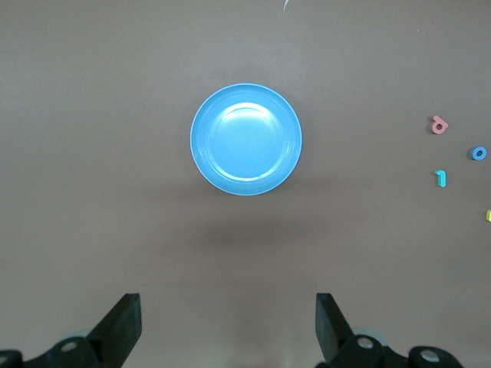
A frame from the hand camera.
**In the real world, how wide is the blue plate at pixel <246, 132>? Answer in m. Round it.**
0.20 m

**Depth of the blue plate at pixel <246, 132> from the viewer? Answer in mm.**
535 mm

